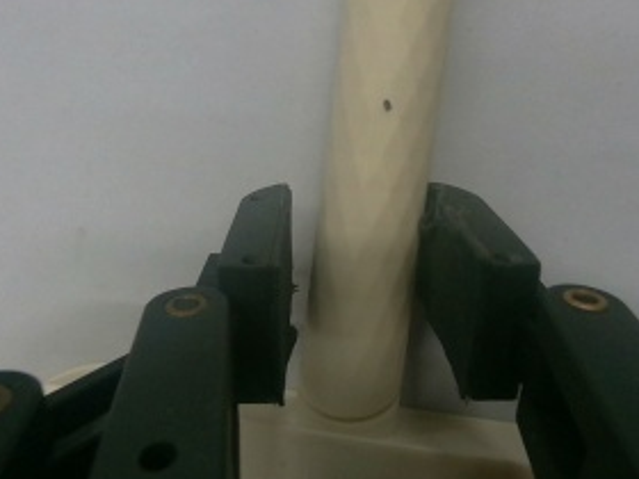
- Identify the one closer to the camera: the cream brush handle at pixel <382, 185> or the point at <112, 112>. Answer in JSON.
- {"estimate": "cream brush handle at pixel <382, 185>"}
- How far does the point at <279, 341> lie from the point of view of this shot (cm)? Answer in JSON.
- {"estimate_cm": 7.3}
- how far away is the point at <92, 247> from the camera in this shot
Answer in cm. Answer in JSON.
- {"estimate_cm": 11.9}
